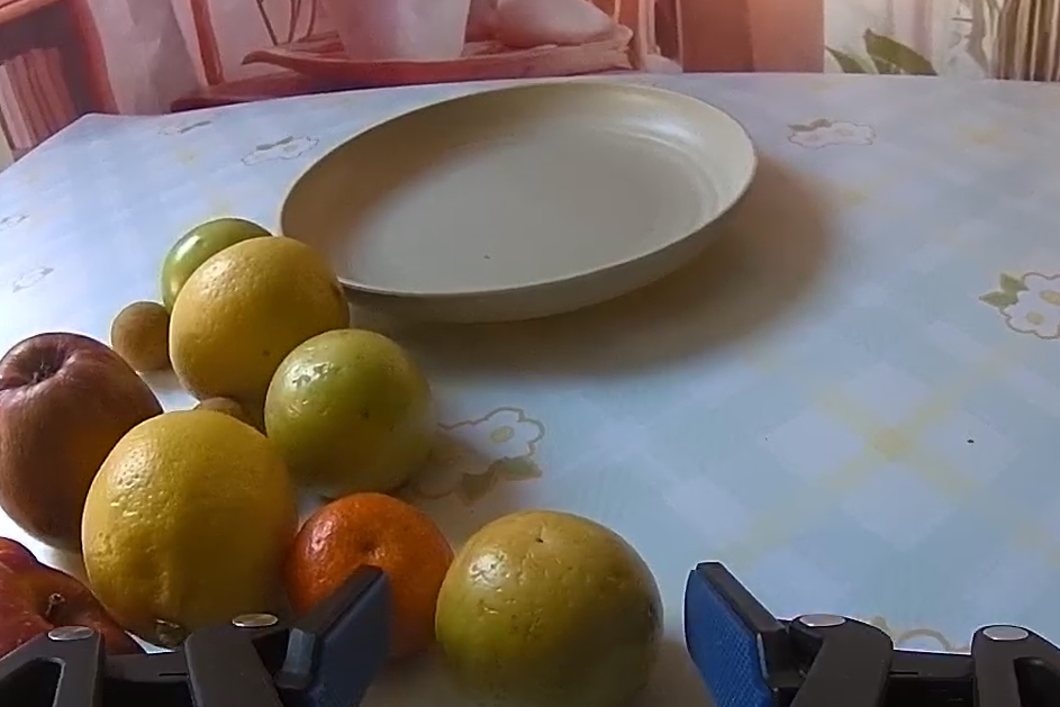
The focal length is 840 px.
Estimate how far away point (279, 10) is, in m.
0.64
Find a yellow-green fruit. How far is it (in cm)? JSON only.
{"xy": [549, 625], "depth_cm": 13.1}
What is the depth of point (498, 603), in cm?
13.3
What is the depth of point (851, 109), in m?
0.41
